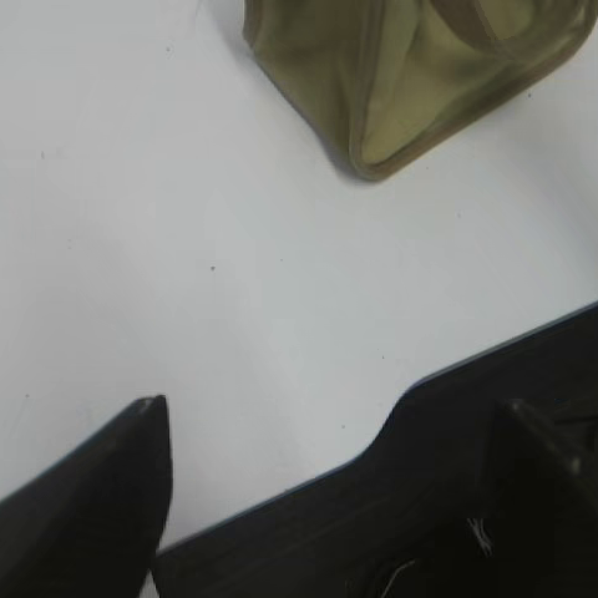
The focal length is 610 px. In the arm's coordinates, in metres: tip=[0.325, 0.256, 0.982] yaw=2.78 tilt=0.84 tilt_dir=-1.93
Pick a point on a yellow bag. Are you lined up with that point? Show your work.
Yellow bag: at (388, 75)
Where the gripper would land if it went straight down: (321, 534)
Error right in the picture ~ 0.038 m
Error up in the picture ~ 0.240 m
Picture right, in the arm's axes = (cos(yaw), sin(yaw)) = (cos(2.78), sin(2.78)) = (-0.935, 0.354)
Picture up, in the arm's axes = (-sin(yaw), cos(yaw)) = (-0.354, -0.935)
Move = error right * picture right + error up * picture up = 0.038 * (-0.935, 0.354) + 0.240 * (-0.354, -0.935) = (-0.120, -0.211) m
New position = tip + move = (0.325, 0.256) + (-0.120, -0.211) = (0.205, 0.045) m
Distance to move = sqrt((-0.120)**2 + (-0.211)**2) = 0.243 m
Lined up (within 0.02 m)? 0.243 >= 0.02, so no
